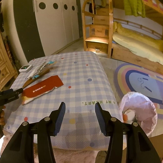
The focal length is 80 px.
| depth to the spot at pixel (61,23) (millimetres) | 1337 |
| the red packet at (42,89)-the spot at pixel (92,35) closer to camera | red packet at (42,89) |
| line length the red packet at (42,89) to the bunk bed at (135,48) (millimetres) | 1296 |
| additional distance the bunk bed at (135,48) beyond the spot at pixel (124,99) (millimetres) | 552 |
| the pink-lined trash bin at (140,113) depth (millimetres) | 384 |
| the spot at pixel (125,63) camera distance (millimetres) | 1125 |
| farther-by the spot at pixel (86,25) vs the spot at pixel (106,123) (millimetres) | 1049 |
| the spot at pixel (133,89) depth estimate (millimetres) | 732 |
